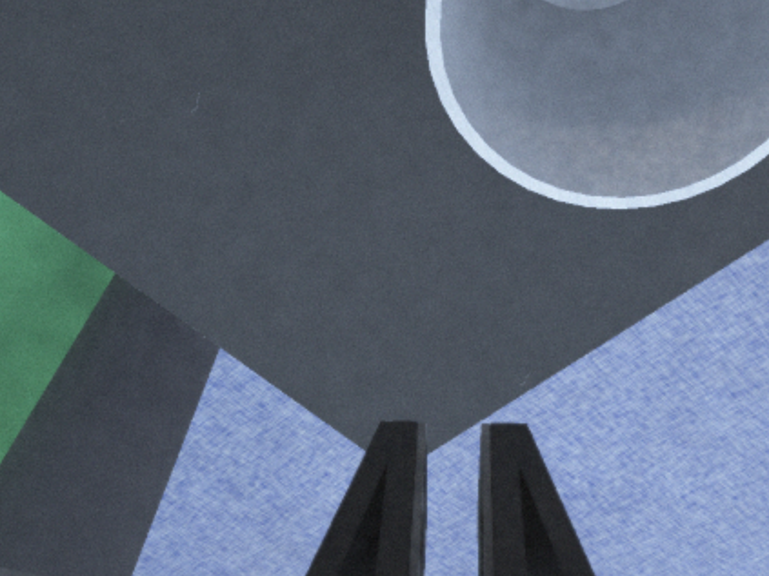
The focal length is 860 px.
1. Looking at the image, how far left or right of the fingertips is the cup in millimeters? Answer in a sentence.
The lateral move that lines the hand up with the cup is 53 mm to the right.
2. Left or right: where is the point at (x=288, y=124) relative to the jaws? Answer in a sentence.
Relative to the gripper, the point at (x=288, y=124) is on the left.
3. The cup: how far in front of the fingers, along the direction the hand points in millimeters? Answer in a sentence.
The along-axis distance from the fingertips to the cup works out to 173 mm.
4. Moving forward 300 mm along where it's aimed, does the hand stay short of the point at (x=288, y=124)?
Nope.
